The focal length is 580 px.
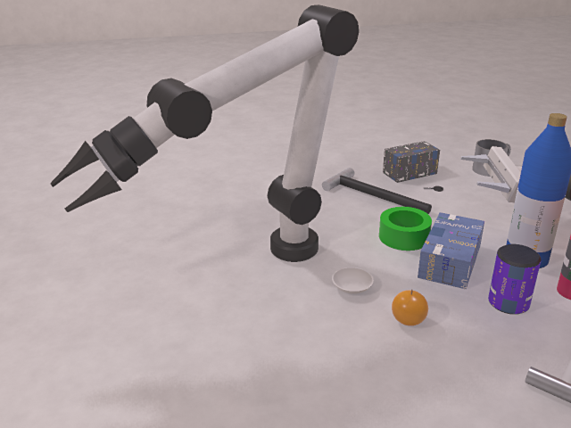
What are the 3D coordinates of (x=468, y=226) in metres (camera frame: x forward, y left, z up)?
(1.211, -0.381, -0.027)

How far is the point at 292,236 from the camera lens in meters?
1.21

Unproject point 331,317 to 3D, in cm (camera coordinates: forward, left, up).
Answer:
(105.8, -8.3, -18.9)

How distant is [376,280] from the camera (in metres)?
1.16

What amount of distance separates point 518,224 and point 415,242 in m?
0.21

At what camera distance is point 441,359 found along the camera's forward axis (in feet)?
3.15

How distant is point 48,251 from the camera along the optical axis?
49.77 inches

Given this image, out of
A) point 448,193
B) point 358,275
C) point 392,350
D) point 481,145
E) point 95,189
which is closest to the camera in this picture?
point 95,189

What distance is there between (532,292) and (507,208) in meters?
0.41

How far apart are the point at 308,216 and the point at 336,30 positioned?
364 mm

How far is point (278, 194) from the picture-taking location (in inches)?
46.37

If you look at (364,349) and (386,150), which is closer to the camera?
(364,349)

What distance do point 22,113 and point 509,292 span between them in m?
1.75

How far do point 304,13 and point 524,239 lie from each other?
616 millimetres

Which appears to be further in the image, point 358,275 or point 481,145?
point 481,145

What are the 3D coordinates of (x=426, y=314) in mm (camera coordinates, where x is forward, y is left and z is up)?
(1014, -244, -175)

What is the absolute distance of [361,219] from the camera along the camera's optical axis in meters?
1.37

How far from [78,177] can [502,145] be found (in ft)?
3.81

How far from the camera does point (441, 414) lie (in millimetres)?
861

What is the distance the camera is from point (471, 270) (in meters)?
1.16

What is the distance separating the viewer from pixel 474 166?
1595 millimetres

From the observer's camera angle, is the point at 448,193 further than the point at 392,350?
Yes

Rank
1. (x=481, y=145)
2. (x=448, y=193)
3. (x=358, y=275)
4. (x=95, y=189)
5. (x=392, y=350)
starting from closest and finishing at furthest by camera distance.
(x=95, y=189) → (x=392, y=350) → (x=358, y=275) → (x=448, y=193) → (x=481, y=145)
